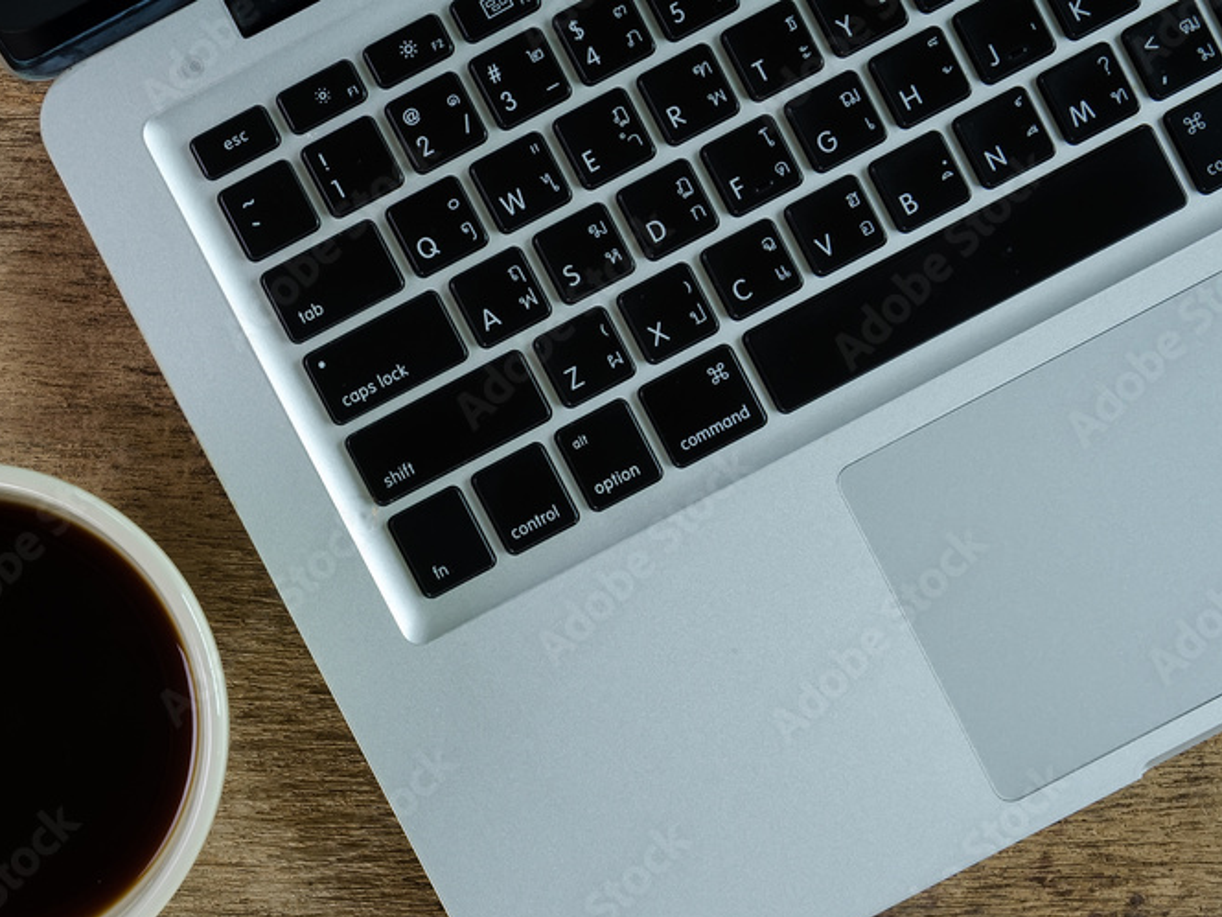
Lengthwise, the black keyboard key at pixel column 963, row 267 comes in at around 0.089m.
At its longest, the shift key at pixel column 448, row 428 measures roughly 0.037m.
